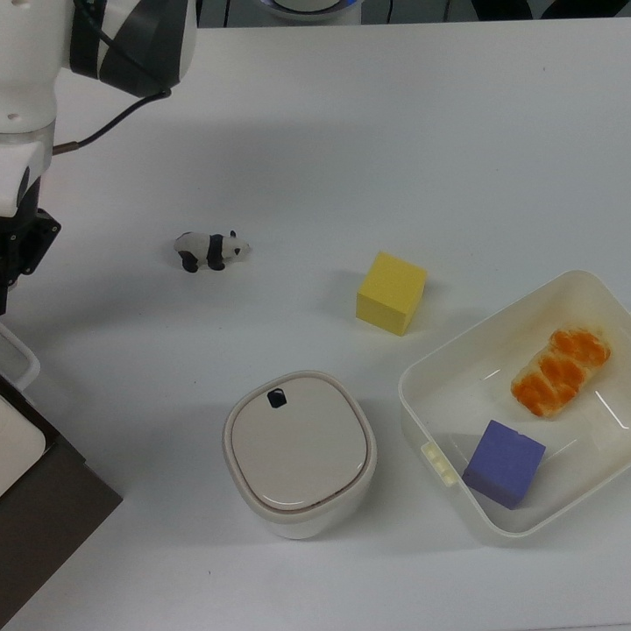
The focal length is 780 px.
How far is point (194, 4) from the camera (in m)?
0.642
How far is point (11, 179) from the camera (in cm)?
57.1
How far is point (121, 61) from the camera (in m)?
0.620
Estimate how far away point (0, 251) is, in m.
0.691
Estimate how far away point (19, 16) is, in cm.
51.9
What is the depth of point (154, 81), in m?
0.638
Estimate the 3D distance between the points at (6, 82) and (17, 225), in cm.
14.0
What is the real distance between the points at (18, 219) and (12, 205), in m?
0.085
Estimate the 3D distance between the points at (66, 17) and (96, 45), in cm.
5.4
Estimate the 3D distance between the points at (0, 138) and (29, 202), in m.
0.078
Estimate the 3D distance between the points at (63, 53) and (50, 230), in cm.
19.9
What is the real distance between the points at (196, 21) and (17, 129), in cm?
17.2
